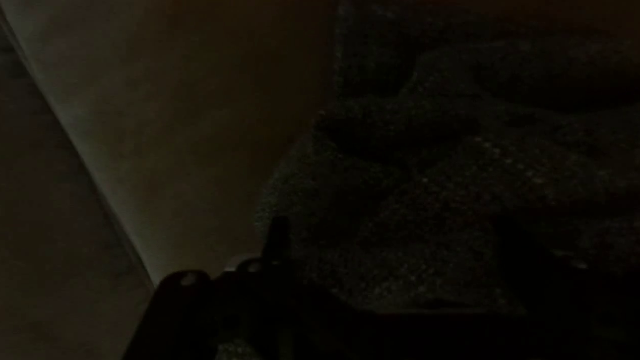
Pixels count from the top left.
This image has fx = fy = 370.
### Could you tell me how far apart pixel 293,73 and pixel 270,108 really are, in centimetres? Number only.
2.6

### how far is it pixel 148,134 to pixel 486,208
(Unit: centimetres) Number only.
20.6

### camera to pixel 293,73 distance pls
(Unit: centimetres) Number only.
22.9

